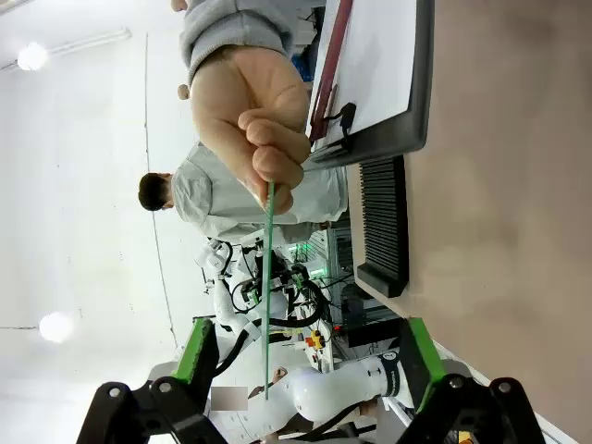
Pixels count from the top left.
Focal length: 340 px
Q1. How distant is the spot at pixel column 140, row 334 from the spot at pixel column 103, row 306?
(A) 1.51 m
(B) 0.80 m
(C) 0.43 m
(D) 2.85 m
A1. B

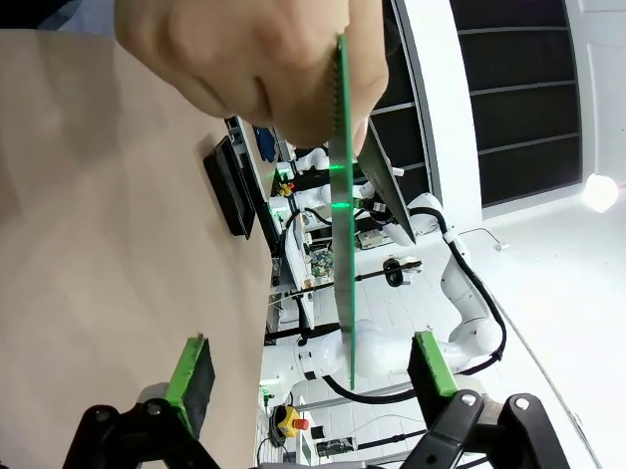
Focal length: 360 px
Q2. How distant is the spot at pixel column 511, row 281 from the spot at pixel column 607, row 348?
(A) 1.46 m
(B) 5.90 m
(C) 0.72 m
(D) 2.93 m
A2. A

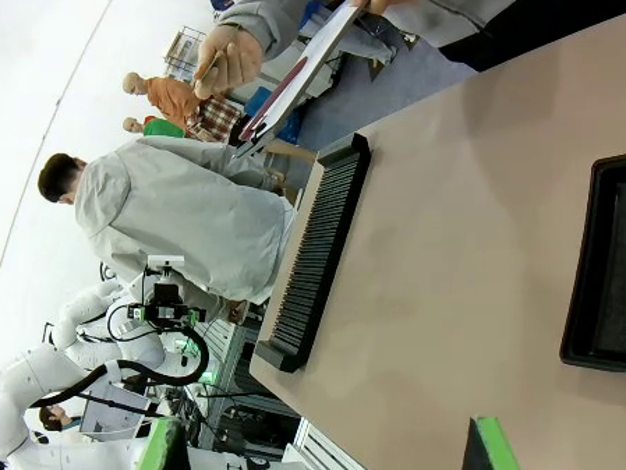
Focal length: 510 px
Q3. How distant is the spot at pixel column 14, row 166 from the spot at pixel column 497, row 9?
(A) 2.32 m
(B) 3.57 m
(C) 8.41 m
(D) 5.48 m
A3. D

